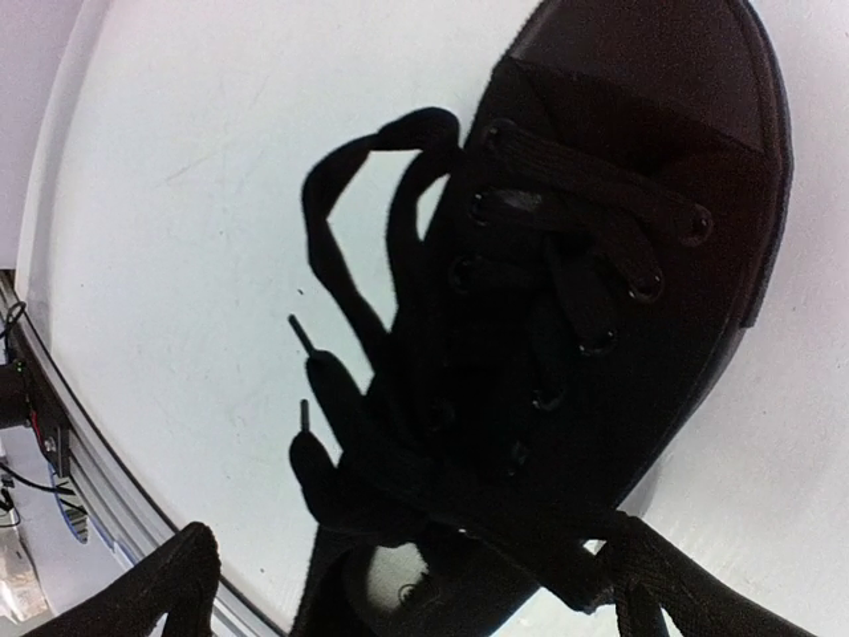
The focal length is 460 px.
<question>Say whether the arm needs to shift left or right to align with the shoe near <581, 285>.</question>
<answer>Right for the shoe near <581, 285>.</answer>
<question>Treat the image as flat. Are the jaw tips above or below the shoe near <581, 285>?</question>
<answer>In the image, the jaw tips are below the shoe near <581, 285>.</answer>
